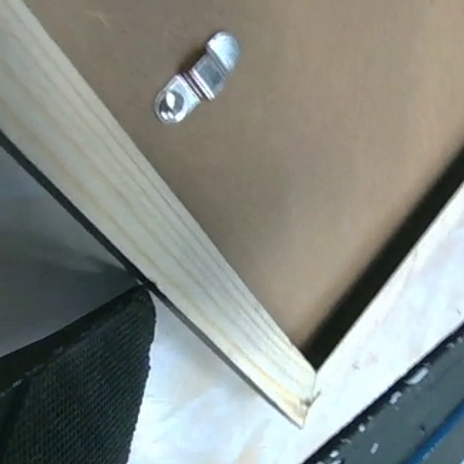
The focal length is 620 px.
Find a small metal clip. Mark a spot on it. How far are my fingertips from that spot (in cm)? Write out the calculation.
Where the fingertips would meet: at (324, 302), depth ≈ 14.9 cm
Small metal clip: at (195, 86), depth ≈ 14.0 cm
Ahead = object depth - fingertip depth = 14.0 - 14.9 = -0.9 cm
Right of the fingertips ≈ -3.0 cm
Down from the fingertips ≈ -5.0 cm
Straight-line distance = sqrt(ahead^2 + right^2 + down^2) = sqrt((-0.9)^2 + (-3.0)^2 + (-5.0)^2) = 5.9 cm
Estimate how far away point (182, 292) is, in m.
0.15
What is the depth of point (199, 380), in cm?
18.0
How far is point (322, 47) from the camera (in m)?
0.17
